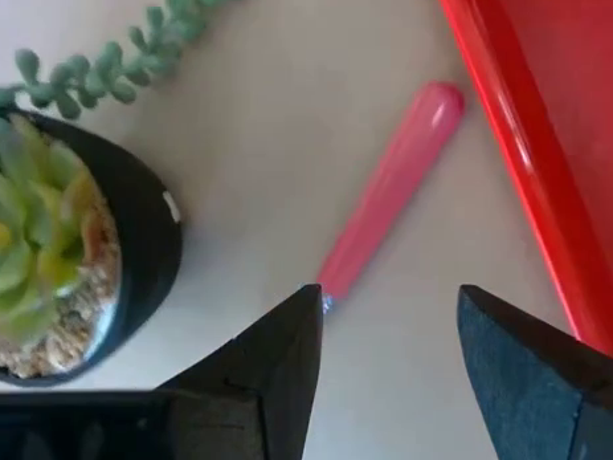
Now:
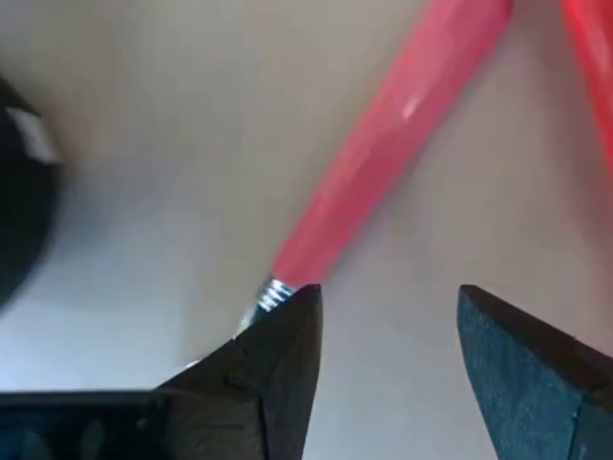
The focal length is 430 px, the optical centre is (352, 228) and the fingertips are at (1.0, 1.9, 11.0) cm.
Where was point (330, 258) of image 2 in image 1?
[350, 280]
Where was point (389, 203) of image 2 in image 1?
[390, 242]
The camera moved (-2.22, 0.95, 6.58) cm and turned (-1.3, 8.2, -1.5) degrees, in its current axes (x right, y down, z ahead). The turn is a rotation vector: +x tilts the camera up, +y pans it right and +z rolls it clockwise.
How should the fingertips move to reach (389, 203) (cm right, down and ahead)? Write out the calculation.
Same point in image 1: (390, 242)
Lens distortion: small
Without the rotation = (390, 242) rotated by (1.3, -8.2, 1.5) degrees = (328, 232)
Parallax in x = 328 − 389 = -61 px
Pixels from centre = 328 − 352 = -24 px
Depth = (focal length × move right − pixels from centre × move ahead) / parallax = (430 × (-2.22) − (-24) × 6.58) / (-61) = (-954.6 − (-157.92)) / (-61) = -796.68 / (-61) = 13.1 cm
Right of the camera = (x − centre x) × depth / focal length = (389 − 352) × 13.1 / 430 = 1.1 cm
Down from the camera = (y − centre y) × depth / focal length = (203 − 228) × 13.1 / 430 = -0.8 cm
Offset = (right, down, depth) − fingertips = (1.1, -0.8, 13.1) − (1.0, 1.9, 11.0) = (0.1, -2.7, 2.1) cm
If I closed now, would that point be between the fingertips? no
